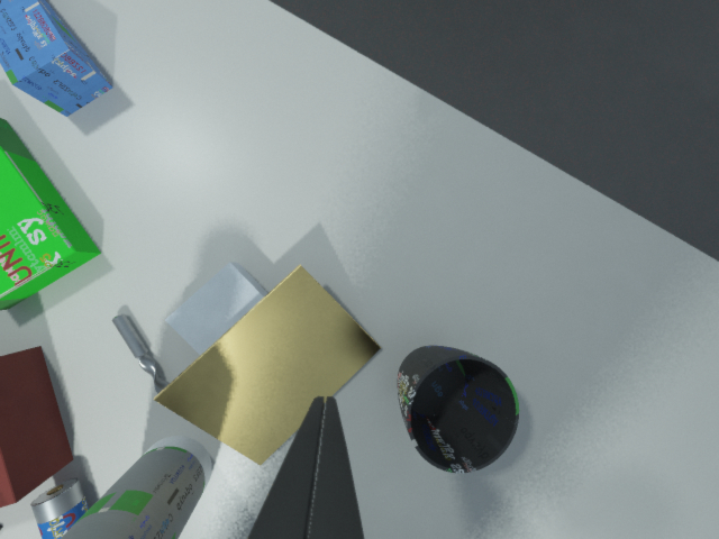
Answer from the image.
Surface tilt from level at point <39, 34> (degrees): 17
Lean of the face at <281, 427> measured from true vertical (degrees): 72
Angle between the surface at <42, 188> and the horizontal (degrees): 90
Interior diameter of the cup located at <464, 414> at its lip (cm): 7.3
